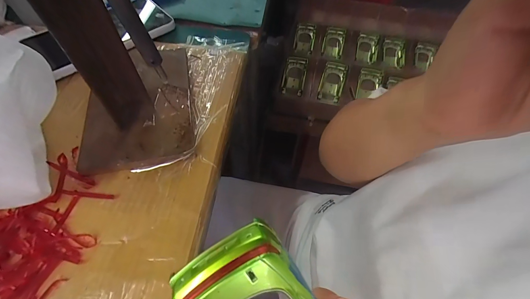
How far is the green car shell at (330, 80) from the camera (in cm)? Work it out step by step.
Edges: (337, 62), (326, 102)
Actual size ≈ 10.0 cm
Apparent size = √((337 − 326)² + (102 − 62)²) = 41 px
Focal length ≈ 260 px
Depth = focal length × actual size ÷ apparent size = 260 × 10.0 ÷ 41 = 63.4 cm
